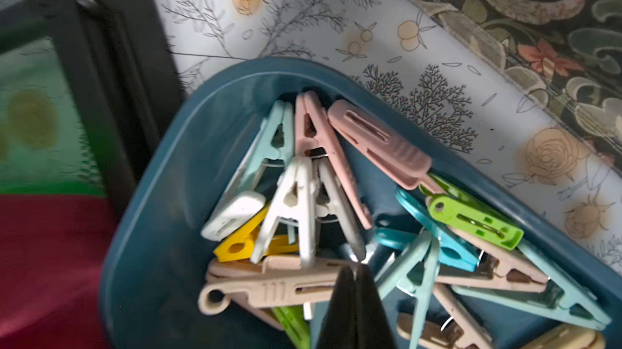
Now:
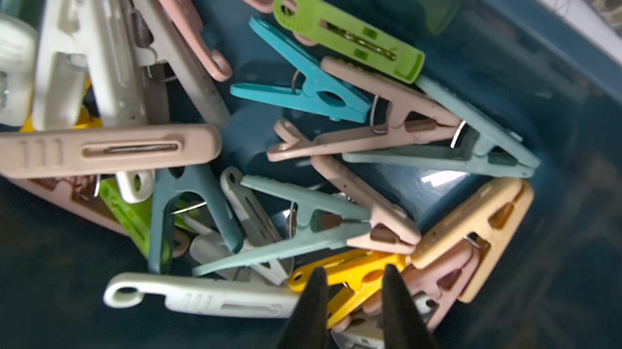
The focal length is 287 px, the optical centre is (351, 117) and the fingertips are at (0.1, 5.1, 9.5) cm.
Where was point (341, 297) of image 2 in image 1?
out of view
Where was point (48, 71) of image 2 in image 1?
[270, 226]
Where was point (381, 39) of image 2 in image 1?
[495, 223]
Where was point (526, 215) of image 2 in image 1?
out of view
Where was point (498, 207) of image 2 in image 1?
out of view
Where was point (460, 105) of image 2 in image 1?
[550, 268]
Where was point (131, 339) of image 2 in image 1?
out of view
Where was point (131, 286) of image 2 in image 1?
out of view
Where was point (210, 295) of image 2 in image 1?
out of view
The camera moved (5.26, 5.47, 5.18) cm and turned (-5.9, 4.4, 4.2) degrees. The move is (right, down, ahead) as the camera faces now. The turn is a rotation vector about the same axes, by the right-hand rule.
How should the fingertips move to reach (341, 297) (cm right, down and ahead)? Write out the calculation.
Same point in image 1: out of view, so can't triangulate
Depth ~ 13.1 cm
Right of the camera ~ -0.4 cm
Down from the camera ~ 7.6 cm
From the fingertips = (right, down, depth) - fingertips = (-0.4, 7.6, 13.1) - (0.1, 5.1, 9.5) = (-0.5, 2.5, 3.6) cm
Would closing now pinch that exact spot? no
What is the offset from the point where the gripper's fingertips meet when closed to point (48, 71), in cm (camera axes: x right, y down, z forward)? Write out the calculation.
Same point in image 1: (270, 226)
Lens distortion: small
Corrected for the turn = (270, 226) rotated by (5.9, -4.4, -4.2) degrees = (256, 202)
Shift in x = 256 - 48 = 208 px
Pixels from centre = 256 - 351 = -95 px
Depth = (focal length * move right - pixels from centre * move ahead) / shift = (287 * 5.26 - (-95) * 5.18) / 208 = (1509.62 - (-492.1)) / 208 = 2001.72 / 208 = 9.6 cm
Right of the camera = (x - centre x) * depth / focal length = (48 - 351) * 9.6 / 287 = -10.1 cm
Down from the camera = (y - centre y) * depth / focal length = (71 - 117) * 9.6 / 287 = -1.5 cm
From the fingertips = (right, down, depth) - fingertips = (-10.1, -1.5, 9.6) - (0.1, 5.1, 9.5) = (-10.2, -6.6, 0.1) cm
Would closing now pinch that exact spot? no
